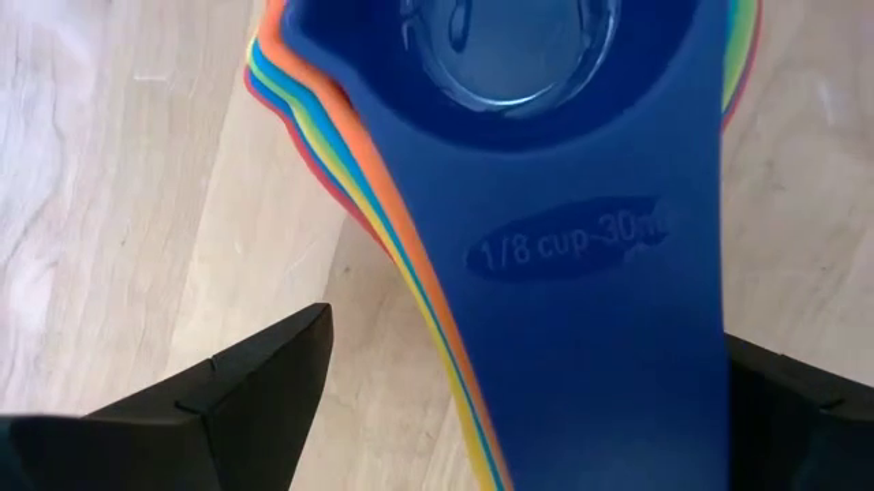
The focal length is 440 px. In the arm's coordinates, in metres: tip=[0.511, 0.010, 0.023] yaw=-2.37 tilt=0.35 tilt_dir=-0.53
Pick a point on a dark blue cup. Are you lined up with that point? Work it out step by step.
Dark blue cup: pixel (574, 205)
Spot straight below the gripper: (481, 327)
Gap right in the picture ≈ 0.012 m
Gap up in the picture ≈ 0.026 m
Picture right, in the arm's axes = (cos(yaw), sin(yaw)) = (cos(-2.37), sin(-2.37)) = (-0.717, -0.697)
Picture up, in the arm's axes = (-sin(yaw), cos(yaw)) = (0.697, -0.717)
Move = gap right · picture right + gap up · picture up = 0.012 · (-0.717, -0.697) + 0.026 · (0.697, -0.717) = (0.010, -0.027) m
Target = tip + move = (0.511, 0.010) + (0.010, -0.027) = (0.521, -0.017) m
Length of the move = √(0.010² + (-0.027)²) = 0.029 m
Lined up (within 0.02 m)? 0.029 ≥ 0.02, so no
